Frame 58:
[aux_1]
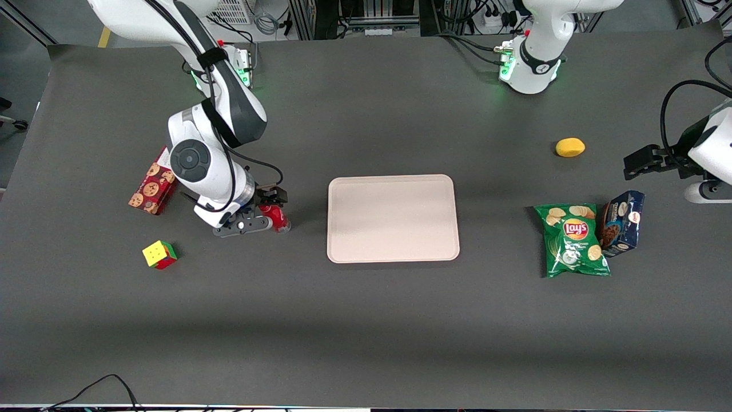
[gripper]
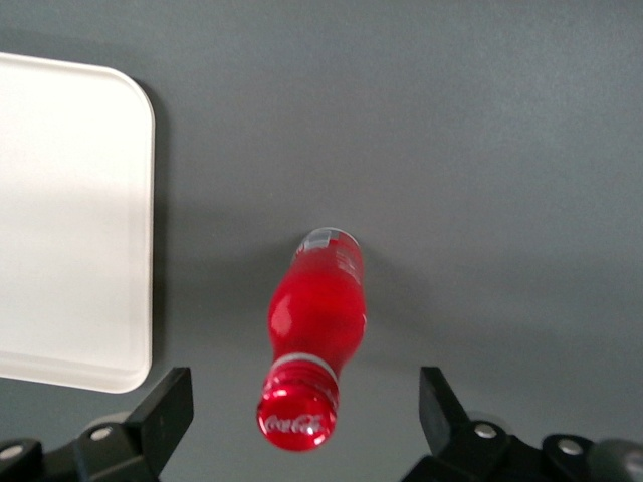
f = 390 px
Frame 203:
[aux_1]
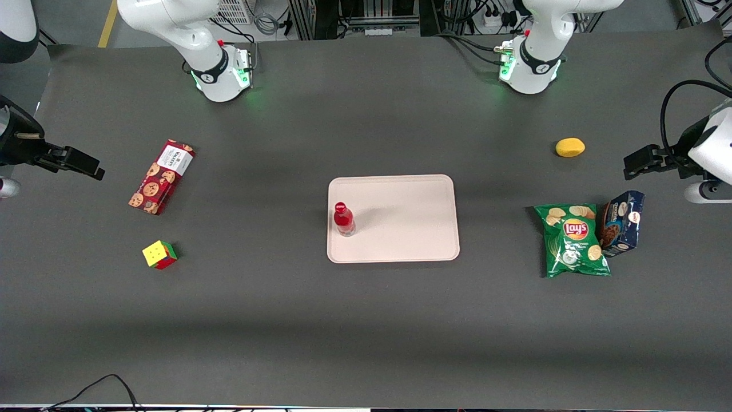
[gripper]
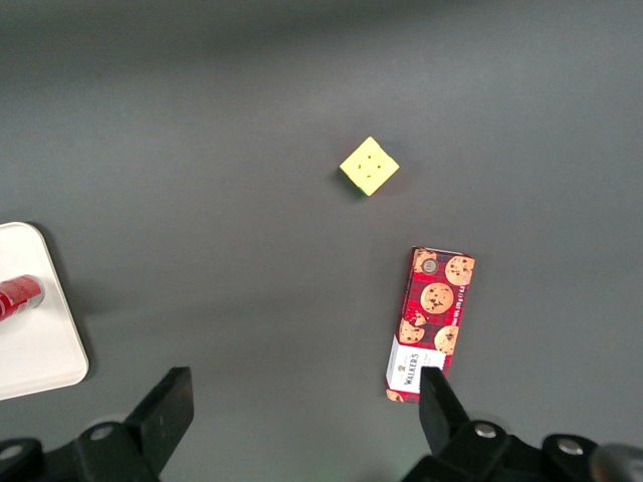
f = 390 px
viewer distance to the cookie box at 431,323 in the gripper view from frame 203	57.0 centimetres
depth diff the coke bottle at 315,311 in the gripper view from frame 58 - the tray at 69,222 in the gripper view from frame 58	-13.2 centimetres
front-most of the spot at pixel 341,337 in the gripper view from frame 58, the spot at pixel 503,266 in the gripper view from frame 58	The spot at pixel 341,337 in the gripper view from frame 58
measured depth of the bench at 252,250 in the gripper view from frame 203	58.8 centimetres
